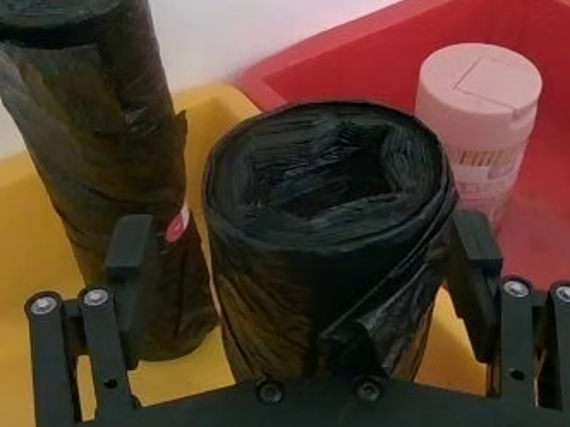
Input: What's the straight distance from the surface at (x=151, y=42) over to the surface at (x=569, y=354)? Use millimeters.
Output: 134 mm
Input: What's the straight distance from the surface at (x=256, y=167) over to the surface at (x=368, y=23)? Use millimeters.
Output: 216 mm
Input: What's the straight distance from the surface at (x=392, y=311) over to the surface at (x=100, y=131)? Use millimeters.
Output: 97 mm
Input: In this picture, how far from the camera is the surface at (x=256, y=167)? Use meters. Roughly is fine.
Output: 0.15 m
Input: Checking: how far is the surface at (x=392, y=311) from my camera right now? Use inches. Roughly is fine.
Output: 6 in
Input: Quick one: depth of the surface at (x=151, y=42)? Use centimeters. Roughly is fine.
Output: 19 cm
